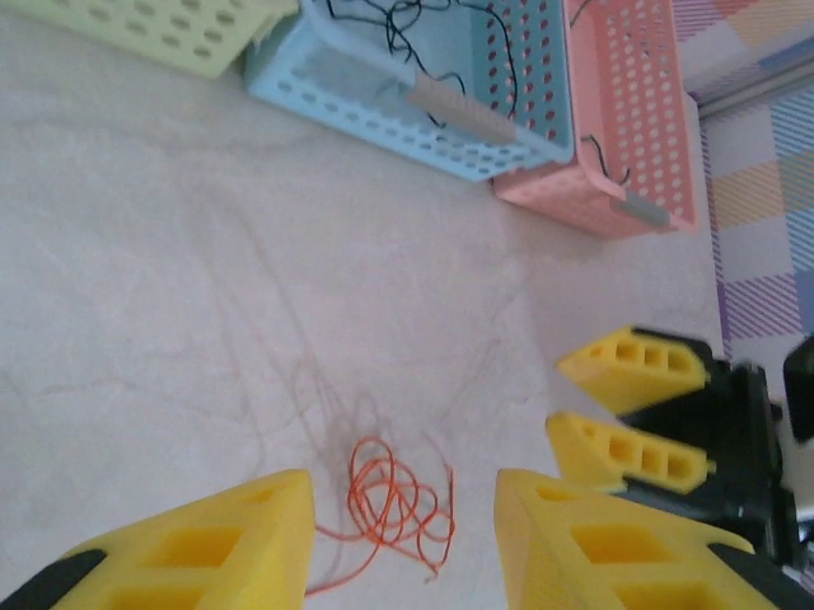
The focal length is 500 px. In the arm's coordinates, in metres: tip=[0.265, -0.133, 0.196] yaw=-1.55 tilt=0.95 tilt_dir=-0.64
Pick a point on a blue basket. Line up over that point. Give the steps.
Blue basket: pixel (326, 69)
Spot straight below the gripper: (148, 457)
Offset right in the picture ≈ 0.046 m
Offset up in the picture ≈ 0.186 m
Picture right, in the arm's axes = (cos(yaw), sin(yaw)) = (cos(-1.55), sin(-1.55)) = (0.021, -1.000)
Picture up, in the arm's axes = (-sin(yaw), cos(yaw)) = (1.000, 0.021)
Move = offset right · picture right + offset up · picture up = 0.046 · (0.021, -1.000) + 0.186 · (1.000, 0.021) = (0.187, -0.042) m
New position = tip + move = (0.265, -0.133) + (0.187, -0.042) = (0.452, -0.175) m
Distance to move = √(0.187² + (-0.042)²) = 0.192 m
Lined up before the move (within 0.02 m)? 0.192 ≥ 0.02, so no
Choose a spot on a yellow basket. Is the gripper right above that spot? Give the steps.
Yellow basket: pixel (196, 37)
Spot straight below the gripper: (148, 457)
Offset right in the picture ≈ -0.011 m, after correcting for the viewing angle (in raw pixels, the point is right of the landing spot)
Offset up in the picture ≈ 0.187 m
Picture right, in the arm's axes = (cos(yaw), sin(yaw)) = (cos(-1.55), sin(-1.55)) = (0.021, -1.000)
Picture up, in the arm's axes = (-sin(yaw), cos(yaw)) = (1.000, 0.021)
Move = offset right · picture right + offset up · picture up = -0.011 · (0.021, -1.000) + 0.187 · (1.000, 0.021) = (0.187, 0.015) m
New position = tip + move = (0.265, -0.133) + (0.187, 0.015) = (0.452, -0.118) m
Distance to move = √(0.187² + 0.015²) = 0.188 m
Lined up (within 0.02 m)? 0.188 ≥ 0.02, so no
